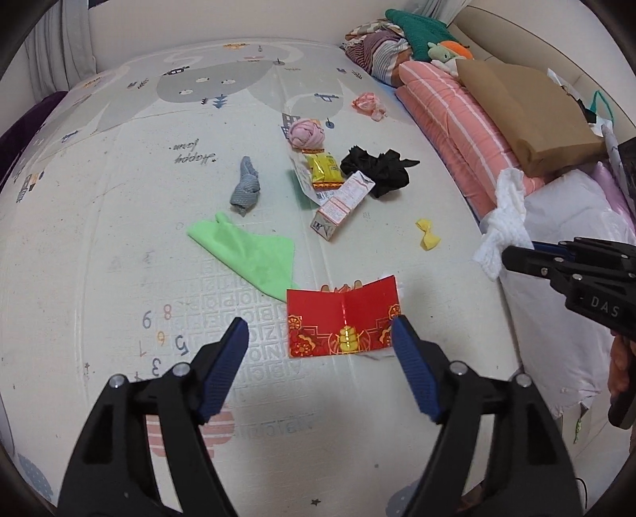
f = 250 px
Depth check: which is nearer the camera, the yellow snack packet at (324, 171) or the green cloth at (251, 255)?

The green cloth

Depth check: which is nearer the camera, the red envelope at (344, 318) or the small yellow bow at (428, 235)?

The red envelope

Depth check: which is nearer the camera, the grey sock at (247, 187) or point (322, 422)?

Point (322, 422)

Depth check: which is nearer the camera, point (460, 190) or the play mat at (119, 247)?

The play mat at (119, 247)

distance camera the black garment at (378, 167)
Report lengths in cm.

39.1 cm

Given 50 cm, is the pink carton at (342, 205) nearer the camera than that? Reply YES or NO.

YES

